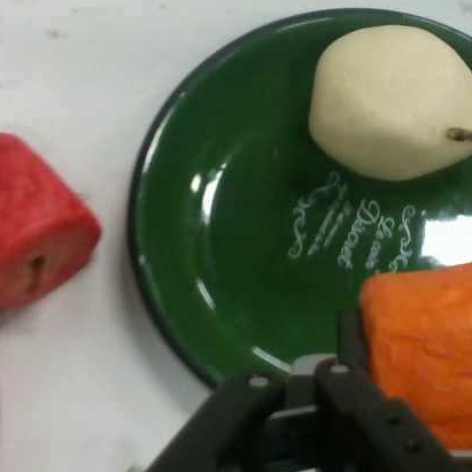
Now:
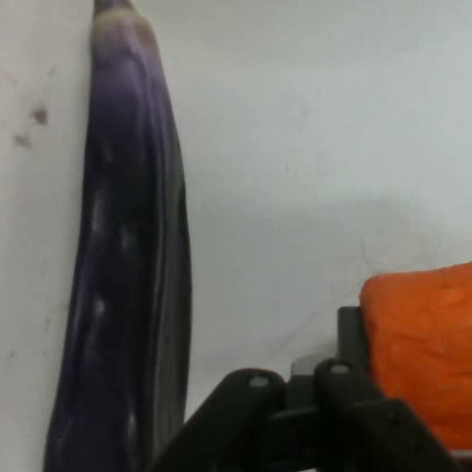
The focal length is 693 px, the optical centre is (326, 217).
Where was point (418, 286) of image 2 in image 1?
moved
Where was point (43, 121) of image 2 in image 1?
out of view
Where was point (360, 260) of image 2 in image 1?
out of view
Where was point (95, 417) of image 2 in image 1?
out of view
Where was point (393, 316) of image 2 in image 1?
moved
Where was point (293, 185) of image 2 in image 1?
out of view
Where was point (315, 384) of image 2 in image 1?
on the gripper
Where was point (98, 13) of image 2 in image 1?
out of view
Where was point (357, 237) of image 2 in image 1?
out of view
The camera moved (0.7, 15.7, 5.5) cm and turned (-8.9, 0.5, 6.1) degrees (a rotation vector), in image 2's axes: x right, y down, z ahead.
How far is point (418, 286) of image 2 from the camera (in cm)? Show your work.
Same point in image 1: it moved, so can't triangulate
Depth by eye ≈ 16.4 cm
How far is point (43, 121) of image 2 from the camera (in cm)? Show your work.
Same point in image 1: out of view, so can't triangulate
Depth by eye ≈ 26.8 cm
